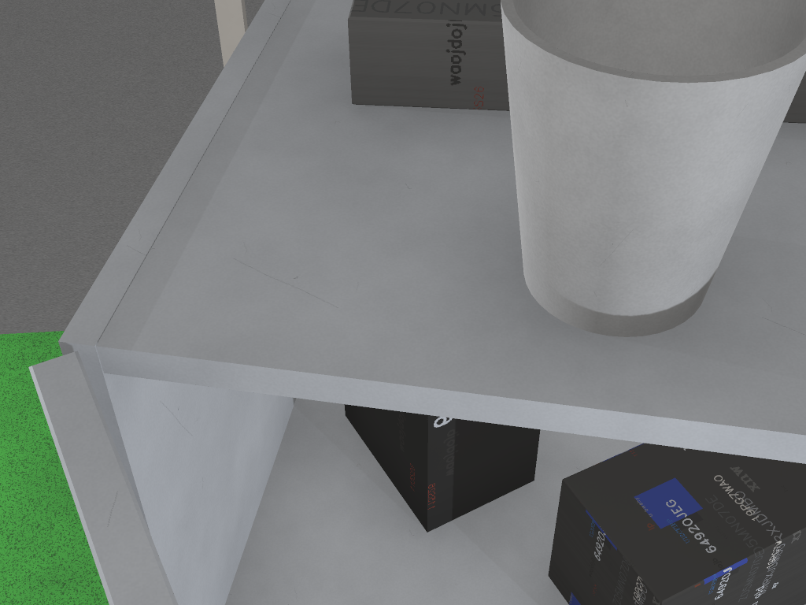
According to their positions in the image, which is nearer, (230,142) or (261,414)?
(230,142)

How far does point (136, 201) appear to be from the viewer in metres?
2.527

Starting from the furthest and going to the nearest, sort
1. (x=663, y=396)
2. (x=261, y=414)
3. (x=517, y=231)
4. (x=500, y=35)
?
(x=261, y=414) > (x=500, y=35) > (x=517, y=231) > (x=663, y=396)

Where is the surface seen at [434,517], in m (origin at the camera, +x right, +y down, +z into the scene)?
(0.015, 0.100, 0.483)

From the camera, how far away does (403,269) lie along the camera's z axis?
32.2 cm

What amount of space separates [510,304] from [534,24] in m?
0.080

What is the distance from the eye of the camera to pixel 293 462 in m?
0.520

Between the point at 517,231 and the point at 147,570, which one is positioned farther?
the point at 517,231

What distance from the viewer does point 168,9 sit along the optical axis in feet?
10.723

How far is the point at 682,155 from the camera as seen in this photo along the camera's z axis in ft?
0.807

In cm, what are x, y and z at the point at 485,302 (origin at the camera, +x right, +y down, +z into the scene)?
(2.5, 0.0, 31.0)

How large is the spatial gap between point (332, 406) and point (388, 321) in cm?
25.0

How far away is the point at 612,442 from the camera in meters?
0.527

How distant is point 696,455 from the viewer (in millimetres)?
430

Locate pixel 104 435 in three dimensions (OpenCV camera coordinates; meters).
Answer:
(-0.079, 0.035, 0.274)

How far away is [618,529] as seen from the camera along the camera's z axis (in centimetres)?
40.3

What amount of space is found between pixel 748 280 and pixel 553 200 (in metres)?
0.081

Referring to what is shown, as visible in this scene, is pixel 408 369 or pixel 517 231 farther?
pixel 517 231

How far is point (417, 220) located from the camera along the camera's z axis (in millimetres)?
340

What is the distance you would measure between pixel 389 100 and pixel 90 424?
6.86 inches

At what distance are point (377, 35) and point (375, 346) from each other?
0.430ft

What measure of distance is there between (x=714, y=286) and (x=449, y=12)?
13.6 cm

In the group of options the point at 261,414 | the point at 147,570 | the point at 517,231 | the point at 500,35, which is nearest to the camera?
the point at 147,570
